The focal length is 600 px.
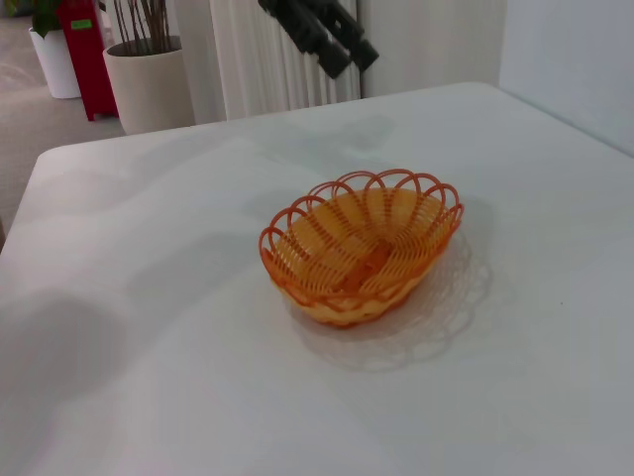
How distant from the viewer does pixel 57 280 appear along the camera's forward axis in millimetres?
499

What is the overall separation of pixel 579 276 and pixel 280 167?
1.138 feet

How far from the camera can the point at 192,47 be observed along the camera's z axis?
4.082ft

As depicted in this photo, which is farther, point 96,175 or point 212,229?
point 96,175

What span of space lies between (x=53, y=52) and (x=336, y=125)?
6.532 feet

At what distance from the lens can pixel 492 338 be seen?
0.383m

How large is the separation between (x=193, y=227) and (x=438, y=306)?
25.3 centimetres

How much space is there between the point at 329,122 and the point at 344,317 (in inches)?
16.76

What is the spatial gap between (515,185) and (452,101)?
10.86 inches

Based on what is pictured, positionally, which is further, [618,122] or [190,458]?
[618,122]

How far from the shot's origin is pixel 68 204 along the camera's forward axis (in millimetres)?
630

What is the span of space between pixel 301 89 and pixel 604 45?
744 millimetres

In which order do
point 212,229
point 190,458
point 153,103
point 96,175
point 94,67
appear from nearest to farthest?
1. point 190,458
2. point 212,229
3. point 96,175
4. point 153,103
5. point 94,67

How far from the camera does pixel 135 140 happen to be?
79.2cm

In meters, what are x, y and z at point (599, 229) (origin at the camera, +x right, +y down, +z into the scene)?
(0.224, -0.007, 0.488)

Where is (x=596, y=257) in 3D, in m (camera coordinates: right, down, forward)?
(0.205, 0.014, 0.453)

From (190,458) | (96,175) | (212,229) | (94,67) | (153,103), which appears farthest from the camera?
(94,67)

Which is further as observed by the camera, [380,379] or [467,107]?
[467,107]

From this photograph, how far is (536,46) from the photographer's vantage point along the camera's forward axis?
733 millimetres

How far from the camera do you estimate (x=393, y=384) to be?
35.8 cm

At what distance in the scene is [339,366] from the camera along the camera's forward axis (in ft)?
1.233

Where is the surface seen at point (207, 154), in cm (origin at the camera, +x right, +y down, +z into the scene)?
(-13.9, -10.2, 72.5)

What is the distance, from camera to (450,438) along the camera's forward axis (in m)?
0.319
